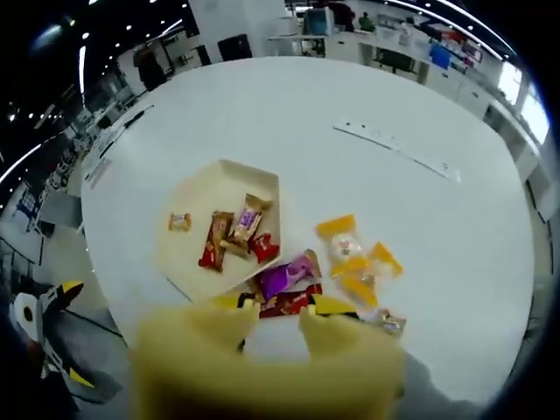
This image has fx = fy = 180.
Distance, the spot at [238, 178] to the spot at [302, 218]? [meters]
0.120
Can you tell how far the spot at [220, 150] is from the camera? [meters]
0.353
Could you work out the distance between the spot at [383, 279] and the spot at [220, 150]? [meters]
0.361
Let me know the depth of the spot at [383, 279]. [meters]
0.172
Give me the range from the camera to the spot at [206, 234]. [meters]
0.252
How long would a straight line from the spot at [206, 234] to the spot at [282, 333] be? [meters]
0.168
Camera-to-spot at [282, 333] range? [meters]
0.180
Tell me the distance from the viewpoint to the spot at [238, 178]. [meters]
0.285
